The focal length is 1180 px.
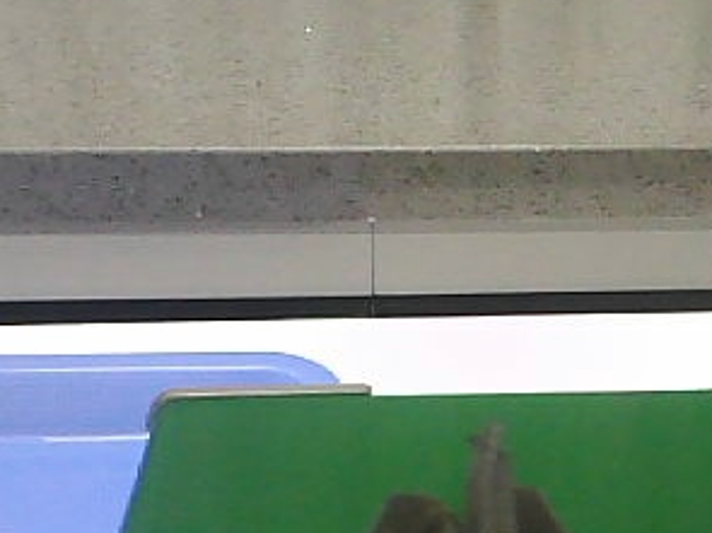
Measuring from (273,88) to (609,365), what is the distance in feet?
0.78

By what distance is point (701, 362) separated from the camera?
563mm

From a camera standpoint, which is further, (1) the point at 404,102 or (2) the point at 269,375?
(1) the point at 404,102

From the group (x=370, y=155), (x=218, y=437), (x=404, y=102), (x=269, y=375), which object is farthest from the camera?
(x=404, y=102)

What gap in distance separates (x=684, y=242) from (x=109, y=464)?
0.29 meters

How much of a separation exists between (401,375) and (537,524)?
0.47 meters

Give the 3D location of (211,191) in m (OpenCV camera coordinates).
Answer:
(-0.069, -0.036, 0.580)

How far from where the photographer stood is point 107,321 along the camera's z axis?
0.62 m

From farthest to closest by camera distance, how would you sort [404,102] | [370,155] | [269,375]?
1. [404,102]
2. [370,155]
3. [269,375]

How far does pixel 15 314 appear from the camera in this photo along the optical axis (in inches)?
24.43

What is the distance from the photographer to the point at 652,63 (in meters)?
0.67

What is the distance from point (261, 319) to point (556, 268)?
0.15 m

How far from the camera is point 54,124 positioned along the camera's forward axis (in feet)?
1.98

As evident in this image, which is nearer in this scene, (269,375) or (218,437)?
(218,437)

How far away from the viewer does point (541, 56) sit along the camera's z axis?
690mm

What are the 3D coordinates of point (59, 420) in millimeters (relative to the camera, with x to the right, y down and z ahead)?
(-127, 67, 522)

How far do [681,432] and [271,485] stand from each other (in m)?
0.14

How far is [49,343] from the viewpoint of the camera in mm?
597

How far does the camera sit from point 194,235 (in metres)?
0.59

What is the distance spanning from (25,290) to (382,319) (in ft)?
0.59

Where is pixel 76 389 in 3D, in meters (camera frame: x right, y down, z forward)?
(-0.119, 0.053, 0.518)

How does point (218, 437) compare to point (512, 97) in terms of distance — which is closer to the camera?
point (218, 437)

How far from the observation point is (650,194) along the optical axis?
0.57 meters
